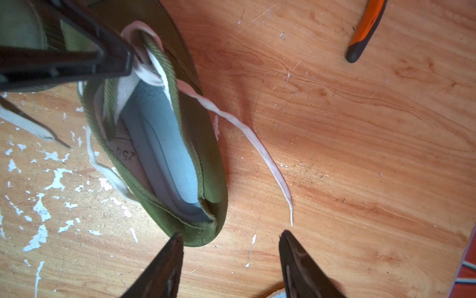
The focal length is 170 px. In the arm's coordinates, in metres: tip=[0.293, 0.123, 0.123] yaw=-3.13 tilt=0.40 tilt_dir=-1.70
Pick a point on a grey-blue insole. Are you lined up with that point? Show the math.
Grey-blue insole: pixel (166, 155)
Where the gripper would land: (228, 183)
Gap right in the image ≈ -0.067 m
Gap up in the image ≈ 0.035 m
Image right, in the arm's axes = (cos(yaw), sin(yaw)) = (cos(-3.13), sin(-3.13)) = (-1.000, -0.012)
Image up, in the arm's axes = (-sin(yaw), cos(yaw)) = (0.012, -1.000)
Move = gap right · image right + gap up · image up = -0.067 · (-1.000, -0.012) + 0.035 · (0.012, -1.000) = (0.067, -0.034) m
New position = tip + move = (0.293, 0.123) + (0.067, -0.034) = (0.360, 0.089) m
Length of the move = √(0.067² + (-0.034)²) = 0.075 m
Lined up (within 0.02 m)? 0.075 ≥ 0.02, so no
